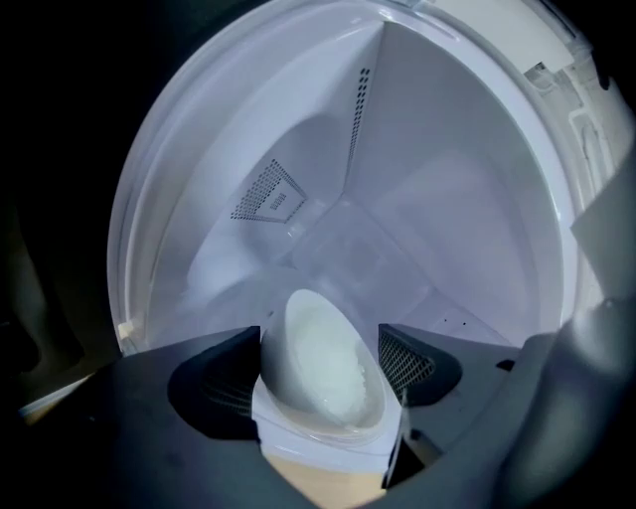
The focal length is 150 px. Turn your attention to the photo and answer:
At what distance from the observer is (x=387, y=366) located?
70 millimetres

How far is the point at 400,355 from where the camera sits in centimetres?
5.8
